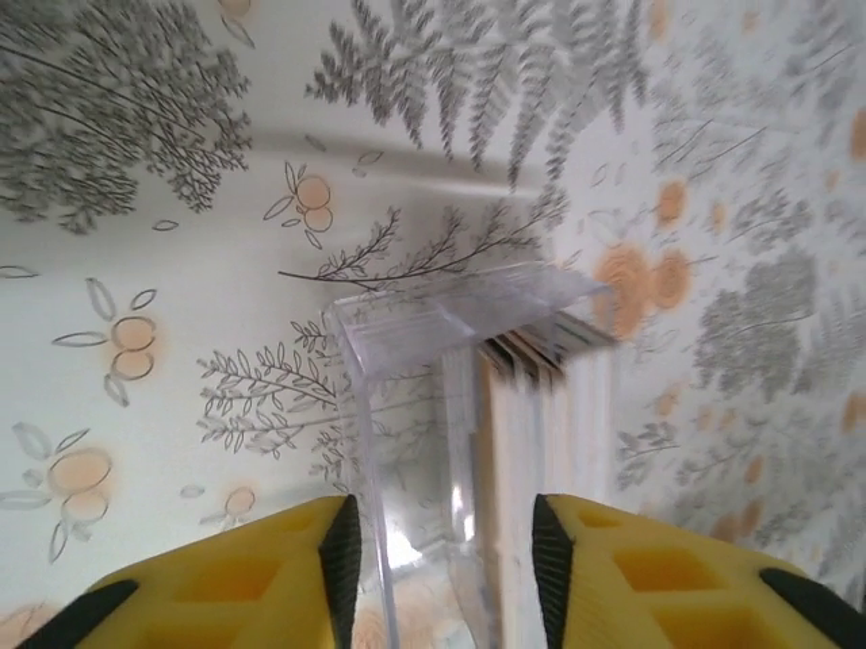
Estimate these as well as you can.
Input: from the fingertips, is the credit cards at (x=541, y=407) under 3 inches away
Answer yes or no.
Output: Yes.
